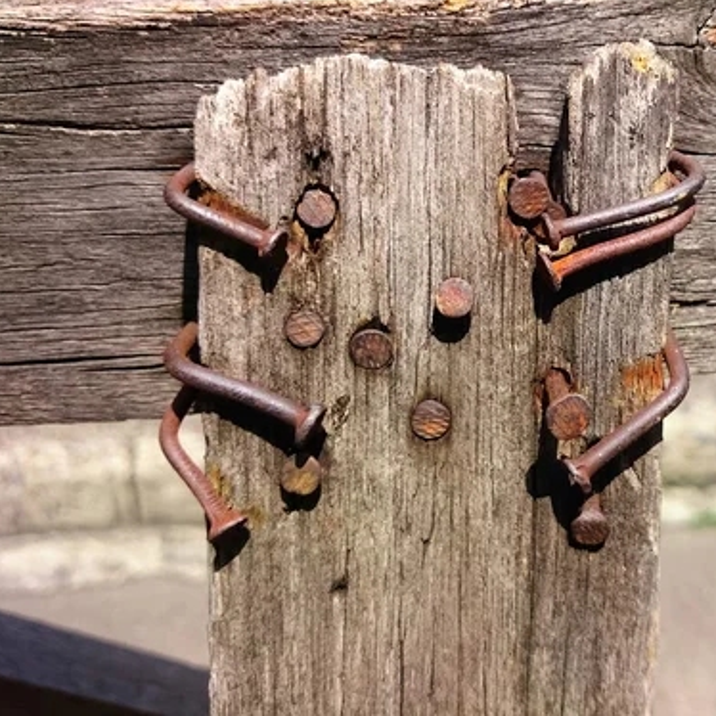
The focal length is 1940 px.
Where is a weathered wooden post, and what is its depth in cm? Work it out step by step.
Location: (431, 395)
Opposite edges: (420, 67), (437, 711)
Size in pixels = sqrt((437 - 420)^2 + (711 - 67)^2) = 644 px
Physical size ≈ 13.6 cm
Depth = focal length * physical size / size in pixels = 1940 * 13.6 / 644 = 41.0 cm
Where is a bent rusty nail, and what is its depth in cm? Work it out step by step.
Location: (240, 389)
Opposite edges: (165, 349), (320, 431)
Size in pixels = sqrt((320 - 165)^2 + (431 - 349)^2) = 175 px
Physical size ≈ 3.6 cm
Depth = focal length * physical size / size in pixels = 1940 * 3.6 / 175 = 39.9 cm
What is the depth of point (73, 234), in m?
0.418
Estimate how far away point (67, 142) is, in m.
0.408
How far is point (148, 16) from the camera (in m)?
0.394
